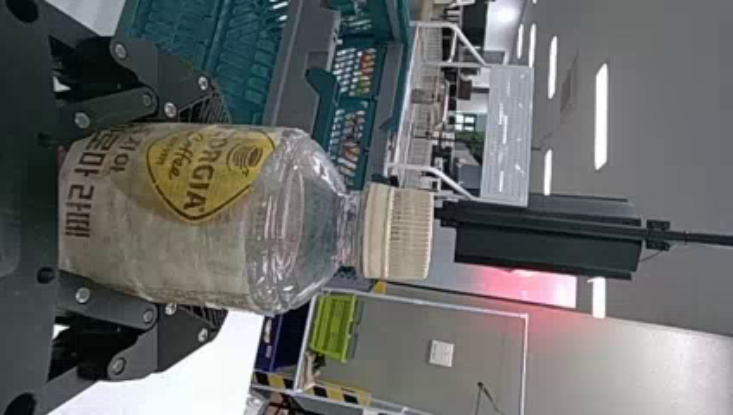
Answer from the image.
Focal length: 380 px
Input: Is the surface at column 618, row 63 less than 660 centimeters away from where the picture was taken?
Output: Yes.
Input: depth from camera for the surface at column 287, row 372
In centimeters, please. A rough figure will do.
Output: 221 centimeters.
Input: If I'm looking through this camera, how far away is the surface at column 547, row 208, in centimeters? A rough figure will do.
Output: 157 centimeters.
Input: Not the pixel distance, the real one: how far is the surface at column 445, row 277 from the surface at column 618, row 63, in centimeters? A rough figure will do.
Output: 365 centimeters.
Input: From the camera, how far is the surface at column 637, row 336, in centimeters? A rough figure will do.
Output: 198 centimeters.
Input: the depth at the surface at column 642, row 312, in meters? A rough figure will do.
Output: 3.00 meters.
